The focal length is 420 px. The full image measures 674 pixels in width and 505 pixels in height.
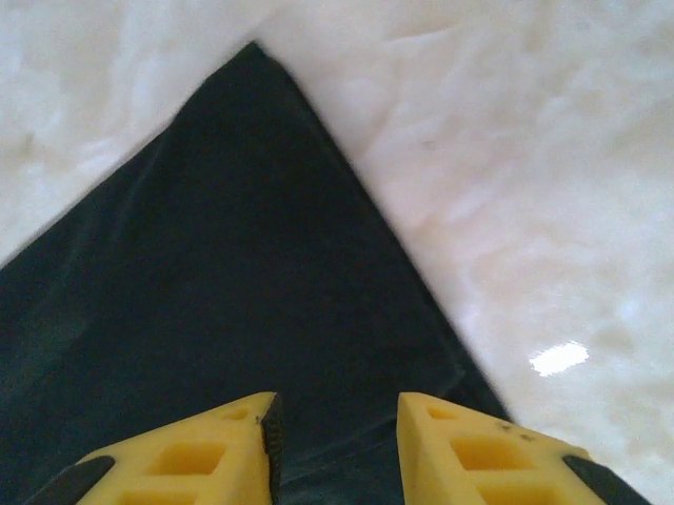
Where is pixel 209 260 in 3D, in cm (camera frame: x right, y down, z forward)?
(-5.1, 0.1, 16.5)

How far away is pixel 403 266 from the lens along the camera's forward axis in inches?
6.11

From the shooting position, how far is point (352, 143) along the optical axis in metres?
0.152

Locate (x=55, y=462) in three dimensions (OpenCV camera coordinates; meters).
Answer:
(-0.133, 0.097, 0.193)

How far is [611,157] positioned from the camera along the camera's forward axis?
140mm

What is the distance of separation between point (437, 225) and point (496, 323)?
4.3 centimetres

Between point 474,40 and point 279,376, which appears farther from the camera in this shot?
point 279,376

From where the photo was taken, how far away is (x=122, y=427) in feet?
0.602

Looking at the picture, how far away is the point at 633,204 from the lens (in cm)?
14.2

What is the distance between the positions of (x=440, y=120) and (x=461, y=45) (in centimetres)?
2.5

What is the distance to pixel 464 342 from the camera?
0.519ft

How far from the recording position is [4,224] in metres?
0.178

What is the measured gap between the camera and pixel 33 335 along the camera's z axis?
181 mm

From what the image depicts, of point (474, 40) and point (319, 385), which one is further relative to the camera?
point (319, 385)

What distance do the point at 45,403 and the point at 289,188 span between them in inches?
5.94

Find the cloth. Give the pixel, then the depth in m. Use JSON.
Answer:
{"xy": [233, 274], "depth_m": 0.165}

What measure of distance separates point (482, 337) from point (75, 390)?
17.7cm
